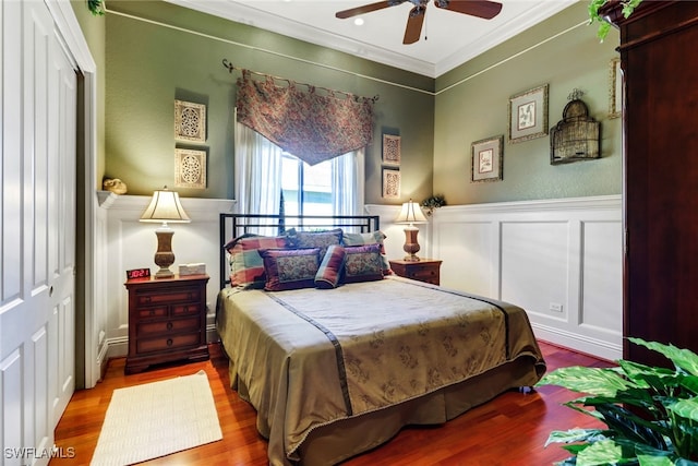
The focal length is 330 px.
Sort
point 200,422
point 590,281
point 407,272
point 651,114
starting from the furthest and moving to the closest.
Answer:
point 407,272 > point 590,281 > point 200,422 > point 651,114

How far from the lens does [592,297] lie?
9.75ft

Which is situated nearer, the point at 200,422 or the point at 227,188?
the point at 200,422

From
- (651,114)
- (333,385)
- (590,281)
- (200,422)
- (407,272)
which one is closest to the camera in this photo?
(651,114)

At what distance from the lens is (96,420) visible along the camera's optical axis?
1961 mm

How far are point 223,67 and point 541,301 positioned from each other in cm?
401

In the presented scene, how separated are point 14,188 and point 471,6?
9.60ft

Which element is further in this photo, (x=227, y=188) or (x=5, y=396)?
(x=227, y=188)

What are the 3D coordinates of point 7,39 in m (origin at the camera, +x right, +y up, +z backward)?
(-1.19, 0.67, -1.17)

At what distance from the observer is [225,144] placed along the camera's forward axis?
11.2 feet

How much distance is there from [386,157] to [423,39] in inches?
55.6

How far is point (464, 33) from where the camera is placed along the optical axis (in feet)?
12.5

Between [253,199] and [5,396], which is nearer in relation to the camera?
[5,396]

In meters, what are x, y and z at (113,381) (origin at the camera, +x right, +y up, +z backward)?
(-1.74, -1.10, -2.47)

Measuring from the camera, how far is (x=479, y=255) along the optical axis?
4035 mm

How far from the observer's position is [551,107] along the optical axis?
3.31 meters

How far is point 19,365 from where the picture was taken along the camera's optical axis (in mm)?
1303

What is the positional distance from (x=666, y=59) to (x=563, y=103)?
243 centimetres

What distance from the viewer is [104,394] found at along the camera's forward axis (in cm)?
228

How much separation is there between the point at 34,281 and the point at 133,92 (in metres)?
2.22

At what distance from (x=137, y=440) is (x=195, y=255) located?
5.75 feet

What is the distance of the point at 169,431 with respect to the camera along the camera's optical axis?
1.87 metres

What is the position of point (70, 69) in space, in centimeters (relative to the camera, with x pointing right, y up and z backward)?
(-176, 103, -211)
